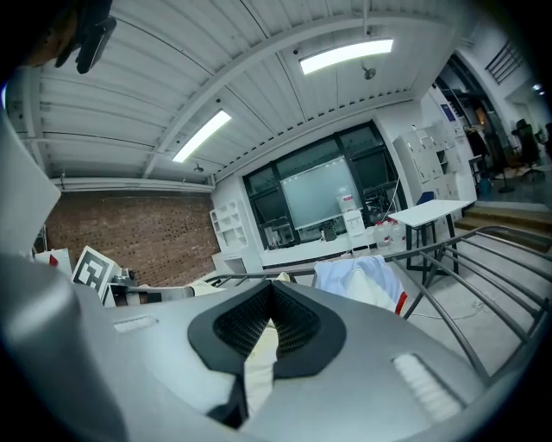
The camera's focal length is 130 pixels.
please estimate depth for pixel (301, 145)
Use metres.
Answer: about 2.77 m
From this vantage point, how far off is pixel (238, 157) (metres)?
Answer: about 3.02 m
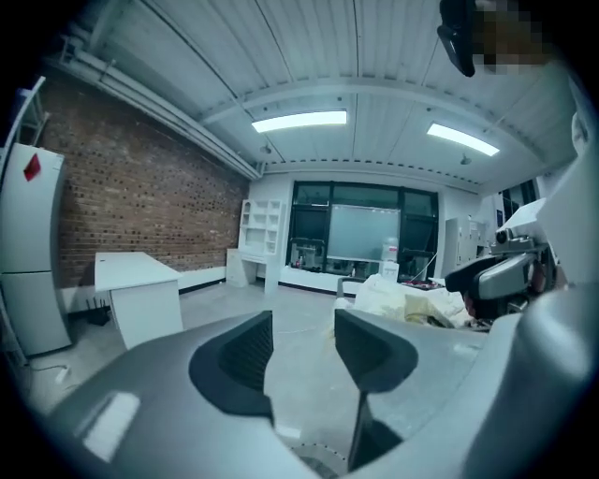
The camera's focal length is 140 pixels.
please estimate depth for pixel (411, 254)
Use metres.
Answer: about 2.69 m
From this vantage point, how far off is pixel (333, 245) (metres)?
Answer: about 3.17 m
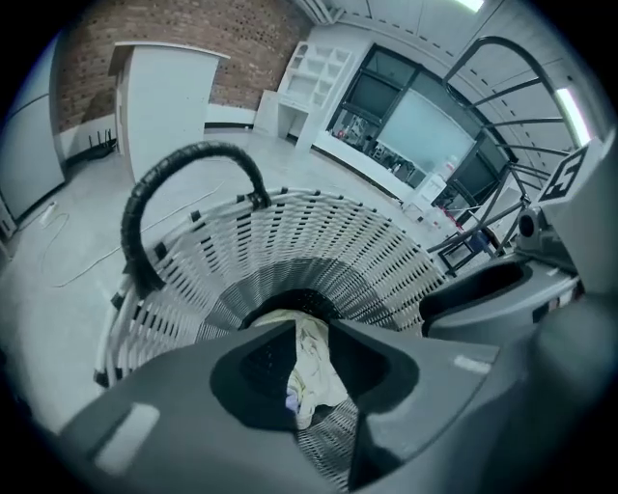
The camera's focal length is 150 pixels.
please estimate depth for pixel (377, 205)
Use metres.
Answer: about 1.71 m
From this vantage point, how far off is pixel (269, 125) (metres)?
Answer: about 2.00 m
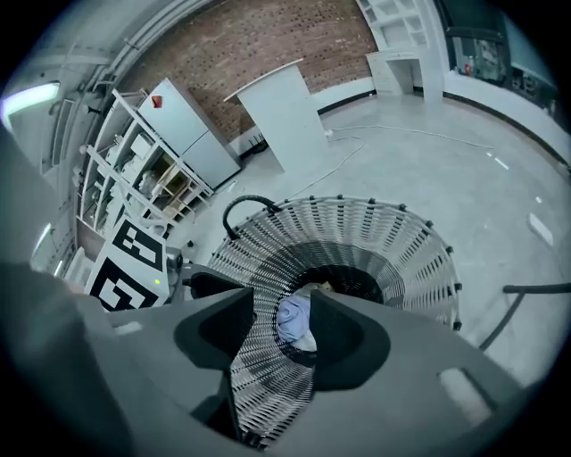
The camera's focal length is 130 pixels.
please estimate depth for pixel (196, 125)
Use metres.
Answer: about 1.16 m
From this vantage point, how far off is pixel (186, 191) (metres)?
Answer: about 1.78 m
